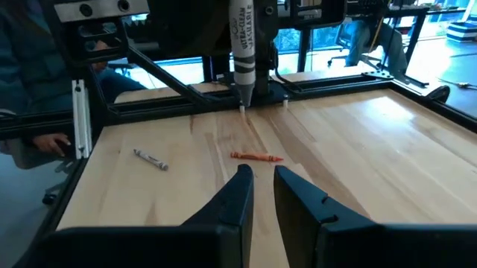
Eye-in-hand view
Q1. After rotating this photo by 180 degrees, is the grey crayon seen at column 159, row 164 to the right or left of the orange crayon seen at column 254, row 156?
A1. right

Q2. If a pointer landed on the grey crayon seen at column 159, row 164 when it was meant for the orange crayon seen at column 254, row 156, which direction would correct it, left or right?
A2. right

